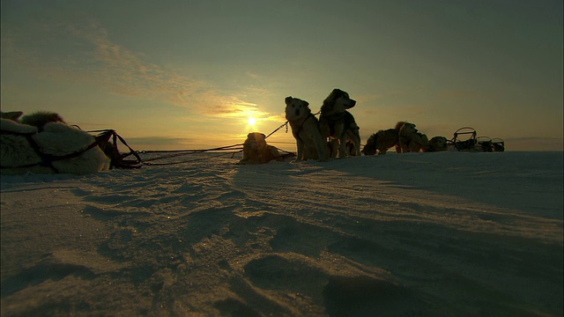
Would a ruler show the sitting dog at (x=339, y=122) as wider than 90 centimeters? No
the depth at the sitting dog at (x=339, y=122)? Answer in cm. 371.5
